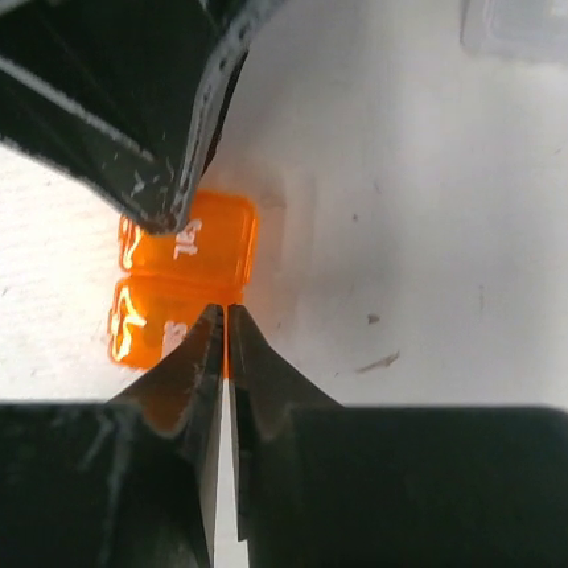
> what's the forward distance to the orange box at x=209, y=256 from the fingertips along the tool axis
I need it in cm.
Projected onto the approach axis, the distance from the fingertips to the orange box at x=209, y=256 comes to 1.5 cm.
